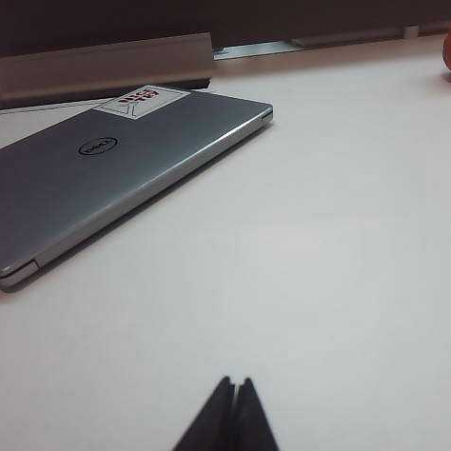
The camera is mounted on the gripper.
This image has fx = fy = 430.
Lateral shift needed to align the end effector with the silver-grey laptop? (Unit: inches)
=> left by 7.8
